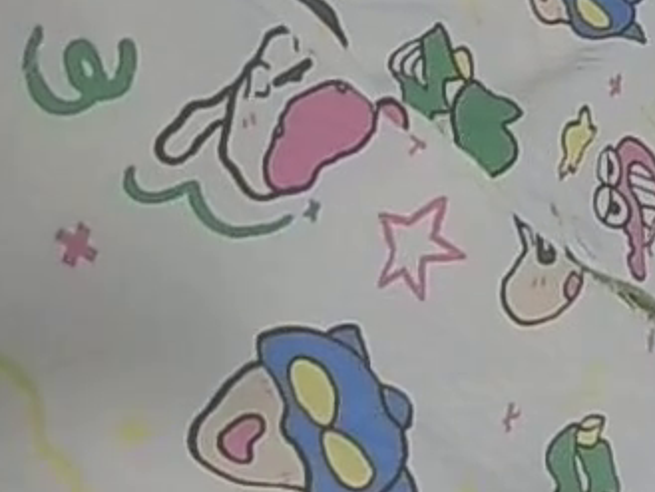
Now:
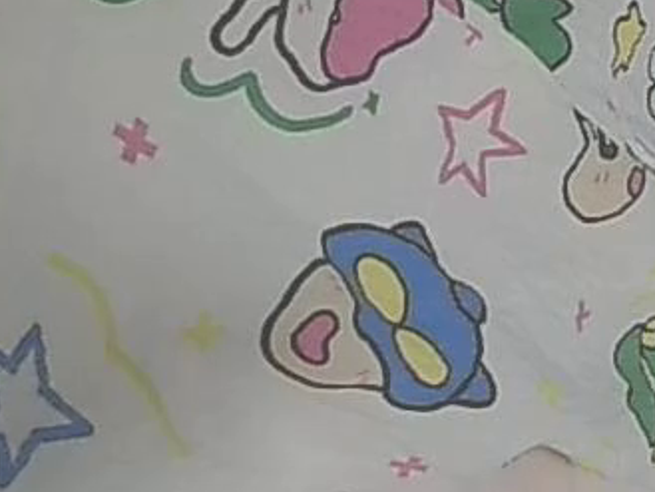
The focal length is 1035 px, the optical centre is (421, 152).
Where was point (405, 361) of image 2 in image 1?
[329, 463]
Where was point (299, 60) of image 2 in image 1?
[242, 171]
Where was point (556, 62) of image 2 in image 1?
[499, 169]
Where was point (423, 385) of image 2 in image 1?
[345, 486]
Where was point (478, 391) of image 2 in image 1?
out of view
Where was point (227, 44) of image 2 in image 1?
[171, 154]
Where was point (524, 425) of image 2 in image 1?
out of view
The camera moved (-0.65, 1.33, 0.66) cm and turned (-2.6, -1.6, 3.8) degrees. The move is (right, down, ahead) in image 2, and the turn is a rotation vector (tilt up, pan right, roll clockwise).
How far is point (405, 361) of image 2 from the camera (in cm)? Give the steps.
In image 1: (329, 463)
Lens distortion: too large to triangulate
Depth ≈ 20.5 cm
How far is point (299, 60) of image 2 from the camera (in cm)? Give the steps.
In image 1: (242, 171)
Lens distortion: small
With the camera's turn undone = (242, 171) rotated by (2.6, 1.6, -3.8) degrees = (272, 135)
Parallax in y = 135 − 60 = 75 px
Pixels from centre = 135 − 152 = -17 px
Depth = (focal length × move down − pixels from centre × move ahead) ÷ parallax = (1035 × 1.33 − (-17) × 0.66) ÷ 75 = (1376.55 − (-11.22)) ÷ 75 = 1387.77 ÷ 75 = 18.5 cm
